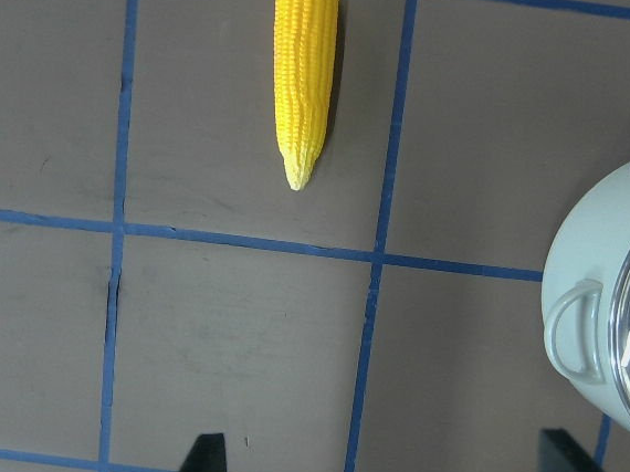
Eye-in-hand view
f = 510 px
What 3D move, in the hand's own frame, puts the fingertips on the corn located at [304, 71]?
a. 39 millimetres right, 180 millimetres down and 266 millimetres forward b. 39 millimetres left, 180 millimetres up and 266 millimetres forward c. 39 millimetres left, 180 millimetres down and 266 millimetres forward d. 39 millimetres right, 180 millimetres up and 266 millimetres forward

b.

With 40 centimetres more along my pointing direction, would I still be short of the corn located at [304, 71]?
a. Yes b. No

b.

